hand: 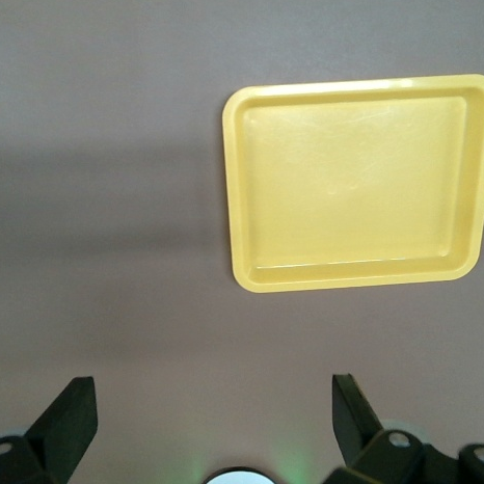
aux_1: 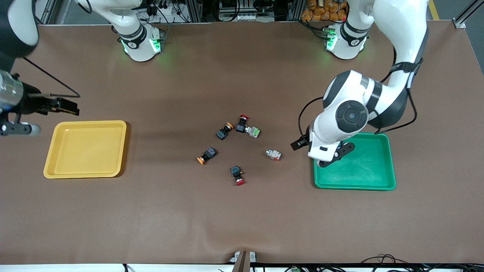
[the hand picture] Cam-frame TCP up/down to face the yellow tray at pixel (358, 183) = up
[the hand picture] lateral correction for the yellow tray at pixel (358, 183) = right
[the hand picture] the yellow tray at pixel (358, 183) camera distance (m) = 0.530
